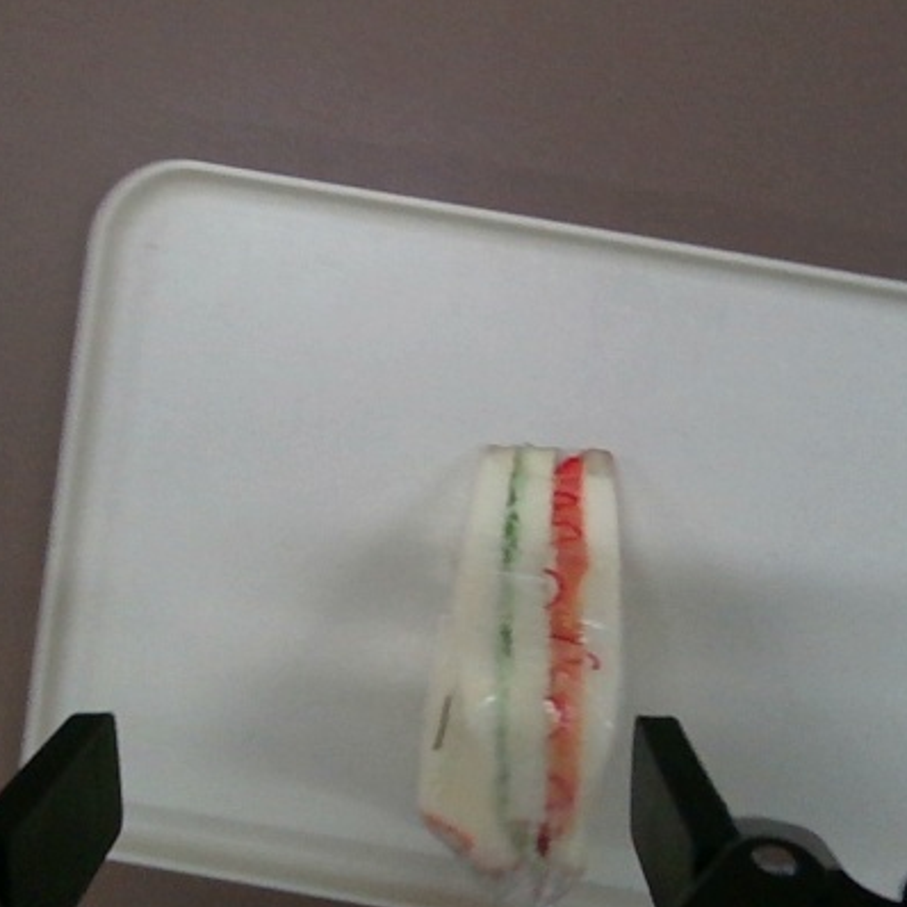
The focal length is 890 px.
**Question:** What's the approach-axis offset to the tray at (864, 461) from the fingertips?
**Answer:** Around 162 mm

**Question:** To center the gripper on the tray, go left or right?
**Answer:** Right

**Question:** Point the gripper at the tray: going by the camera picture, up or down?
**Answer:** Up

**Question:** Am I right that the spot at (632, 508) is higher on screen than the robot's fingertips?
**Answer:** Yes

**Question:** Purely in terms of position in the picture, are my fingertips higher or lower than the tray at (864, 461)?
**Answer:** Lower

